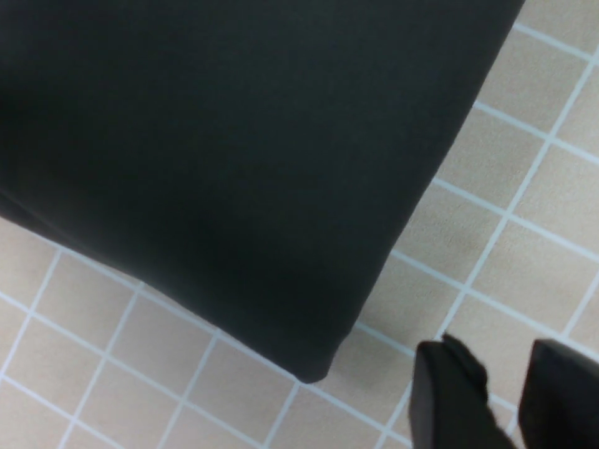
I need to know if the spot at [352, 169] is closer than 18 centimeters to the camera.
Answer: no
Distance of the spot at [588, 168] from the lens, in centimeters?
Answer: approx. 25.3 centimeters
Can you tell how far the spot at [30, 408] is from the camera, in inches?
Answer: approx. 11.5 inches
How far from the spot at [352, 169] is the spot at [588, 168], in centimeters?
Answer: approx. 10.3 centimeters
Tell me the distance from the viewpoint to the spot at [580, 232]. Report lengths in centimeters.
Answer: approx. 25.2 centimeters
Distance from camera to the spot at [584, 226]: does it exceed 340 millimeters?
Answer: no
